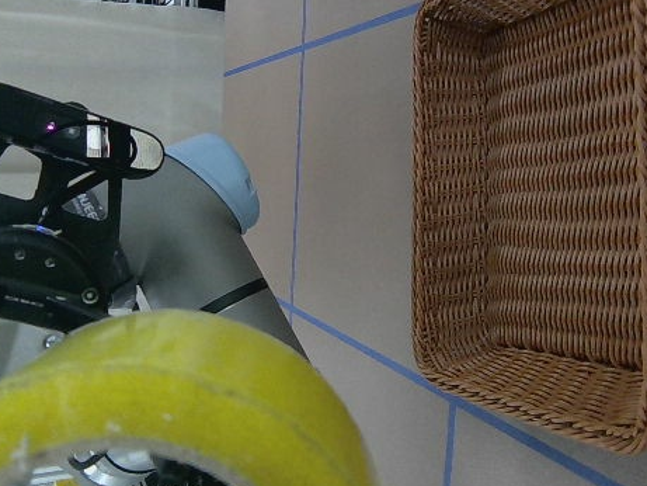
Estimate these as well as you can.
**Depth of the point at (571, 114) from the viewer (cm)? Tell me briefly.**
50.4 centimetres, roughly.

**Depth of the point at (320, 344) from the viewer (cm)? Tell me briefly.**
93.5 centimetres, roughly.

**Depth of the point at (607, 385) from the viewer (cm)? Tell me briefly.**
46.4 centimetres, roughly.

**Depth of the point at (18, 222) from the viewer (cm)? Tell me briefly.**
30.6 centimetres, roughly.

